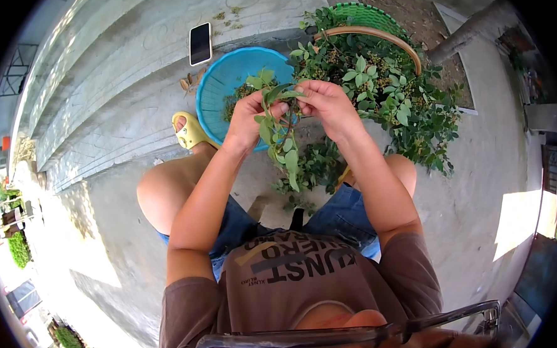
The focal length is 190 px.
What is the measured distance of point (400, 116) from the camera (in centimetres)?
42.9

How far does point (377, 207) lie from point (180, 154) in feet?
2.942

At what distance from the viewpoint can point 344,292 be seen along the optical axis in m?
0.220

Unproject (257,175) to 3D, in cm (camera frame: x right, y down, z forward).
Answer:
(-9.3, 0.5, 84.4)

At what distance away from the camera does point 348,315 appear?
0.610ft

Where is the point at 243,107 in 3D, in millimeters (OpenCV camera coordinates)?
(-54, -104, 286)

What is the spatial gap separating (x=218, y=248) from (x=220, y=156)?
0.758 ft

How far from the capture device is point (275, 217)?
35.51 inches

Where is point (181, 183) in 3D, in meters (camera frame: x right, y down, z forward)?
(-0.197, 0.018, 0.360)

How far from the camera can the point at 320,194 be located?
0.858 metres

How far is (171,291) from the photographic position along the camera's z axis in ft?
0.671

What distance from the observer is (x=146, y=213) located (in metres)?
0.312

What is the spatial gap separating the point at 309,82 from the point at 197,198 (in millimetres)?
258

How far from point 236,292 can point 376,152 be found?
29.1 cm

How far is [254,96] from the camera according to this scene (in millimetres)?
289

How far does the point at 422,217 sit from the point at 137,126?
1558mm

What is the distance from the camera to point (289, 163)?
0.904ft

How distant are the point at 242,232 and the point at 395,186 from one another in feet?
1.192
